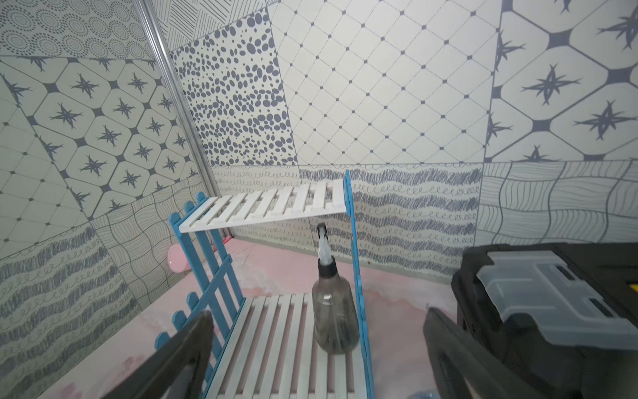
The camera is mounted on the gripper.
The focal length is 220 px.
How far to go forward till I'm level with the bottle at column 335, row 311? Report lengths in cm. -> 19.1 cm
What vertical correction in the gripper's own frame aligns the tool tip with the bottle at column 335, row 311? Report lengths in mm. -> 240 mm down
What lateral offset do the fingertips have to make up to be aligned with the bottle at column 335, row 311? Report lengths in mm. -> 30 mm to the right
